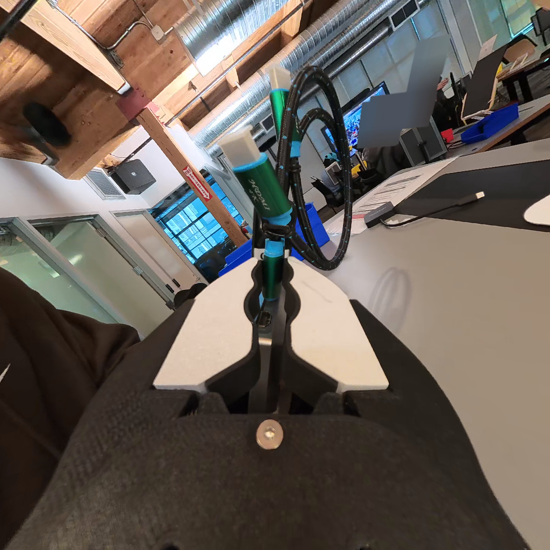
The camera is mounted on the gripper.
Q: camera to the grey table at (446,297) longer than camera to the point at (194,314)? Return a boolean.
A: true
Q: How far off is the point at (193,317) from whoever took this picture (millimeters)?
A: 86 millimeters
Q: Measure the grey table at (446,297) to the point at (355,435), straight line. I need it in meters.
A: 0.220 meters
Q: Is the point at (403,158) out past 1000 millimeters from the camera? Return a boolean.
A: true
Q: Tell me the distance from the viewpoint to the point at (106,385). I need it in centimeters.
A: 6.3 centimeters
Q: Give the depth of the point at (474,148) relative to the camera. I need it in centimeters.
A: 177.1 centimeters
